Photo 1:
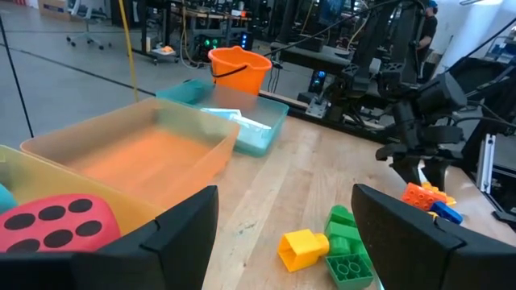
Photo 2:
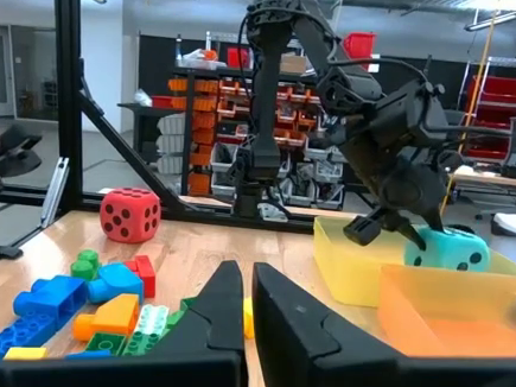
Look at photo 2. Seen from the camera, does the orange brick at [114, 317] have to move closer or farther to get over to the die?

farther

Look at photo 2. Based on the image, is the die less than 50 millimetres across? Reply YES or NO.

NO

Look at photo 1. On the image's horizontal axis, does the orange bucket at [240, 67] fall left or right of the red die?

right

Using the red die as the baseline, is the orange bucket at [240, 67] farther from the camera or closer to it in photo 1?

farther

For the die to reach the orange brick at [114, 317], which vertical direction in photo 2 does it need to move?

down

